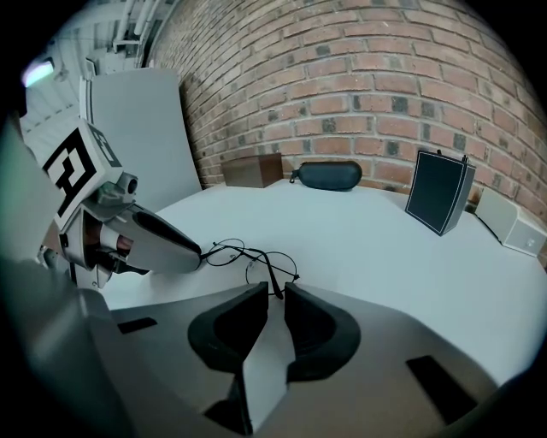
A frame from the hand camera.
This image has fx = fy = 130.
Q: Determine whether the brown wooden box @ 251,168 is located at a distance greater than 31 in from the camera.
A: no
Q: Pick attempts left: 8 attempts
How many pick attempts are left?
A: 8 attempts
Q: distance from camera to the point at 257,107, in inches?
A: About 14.9 in.
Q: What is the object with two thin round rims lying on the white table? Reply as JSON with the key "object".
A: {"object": "glasses"}
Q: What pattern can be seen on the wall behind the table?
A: The wall has rows of reddish bricks with pale mortar lines and a few darker grey bricks.
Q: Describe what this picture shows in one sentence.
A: A wide-angle view past a dark gripper shows a white table with a pair of glasses, a dark case and several boxes on it, with another gripper device at the left.
